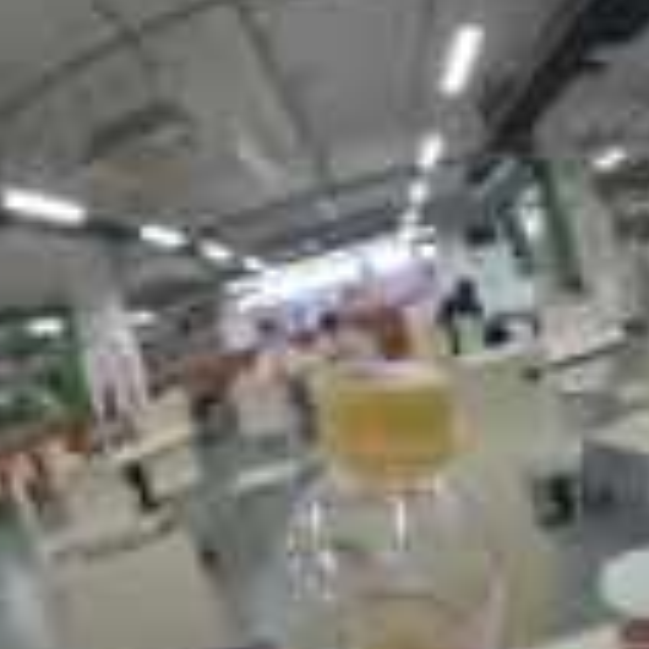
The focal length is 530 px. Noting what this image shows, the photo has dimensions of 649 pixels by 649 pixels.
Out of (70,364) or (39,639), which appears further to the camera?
(70,364)

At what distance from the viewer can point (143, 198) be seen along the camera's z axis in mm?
6497

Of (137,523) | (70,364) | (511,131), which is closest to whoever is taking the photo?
(137,523)

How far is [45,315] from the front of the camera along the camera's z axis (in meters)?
7.38

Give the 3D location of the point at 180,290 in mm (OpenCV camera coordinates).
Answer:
(-2099, -559, 7665)

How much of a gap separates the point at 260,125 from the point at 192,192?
1.66m

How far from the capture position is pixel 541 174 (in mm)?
6408

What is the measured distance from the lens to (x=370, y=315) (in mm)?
6907

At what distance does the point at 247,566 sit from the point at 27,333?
658.8 cm

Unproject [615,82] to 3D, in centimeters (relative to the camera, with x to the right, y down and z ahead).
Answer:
(325.5, -314.5, 524.1)

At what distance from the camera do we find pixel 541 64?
4.18 m

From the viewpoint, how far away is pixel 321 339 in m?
4.89

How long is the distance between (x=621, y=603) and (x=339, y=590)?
321 mm

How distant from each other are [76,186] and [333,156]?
335.6 cm

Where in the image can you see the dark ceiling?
(254,15)

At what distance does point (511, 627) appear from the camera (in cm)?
66.0

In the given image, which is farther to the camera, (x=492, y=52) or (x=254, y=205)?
(x=254, y=205)

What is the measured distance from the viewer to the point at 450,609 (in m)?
0.08
